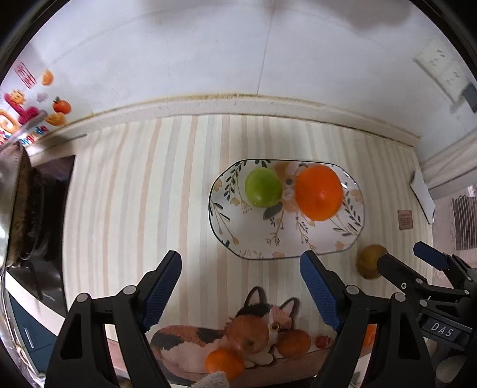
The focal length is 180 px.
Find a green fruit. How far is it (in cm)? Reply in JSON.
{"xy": [262, 182], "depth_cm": 25.1}
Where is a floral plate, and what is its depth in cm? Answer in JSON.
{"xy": [277, 232], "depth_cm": 28.6}
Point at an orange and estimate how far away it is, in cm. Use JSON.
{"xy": [318, 192], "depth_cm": 23.5}
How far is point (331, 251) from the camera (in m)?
0.262
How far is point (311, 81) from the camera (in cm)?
26.0
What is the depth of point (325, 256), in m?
0.287
